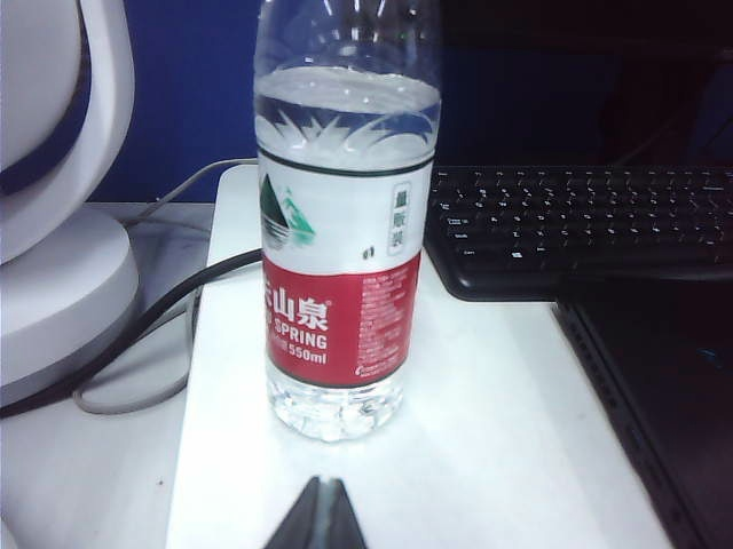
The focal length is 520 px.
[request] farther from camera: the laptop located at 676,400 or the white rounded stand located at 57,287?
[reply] the white rounded stand
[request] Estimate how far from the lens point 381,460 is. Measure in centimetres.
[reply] 19.4 centimetres
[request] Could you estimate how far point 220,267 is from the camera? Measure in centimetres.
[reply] 28.1 centimetres
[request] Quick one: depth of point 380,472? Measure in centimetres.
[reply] 18.9 centimetres
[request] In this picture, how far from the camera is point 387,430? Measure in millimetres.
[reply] 206 millimetres
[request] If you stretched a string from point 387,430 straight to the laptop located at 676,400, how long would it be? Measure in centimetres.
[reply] 12.4 centimetres
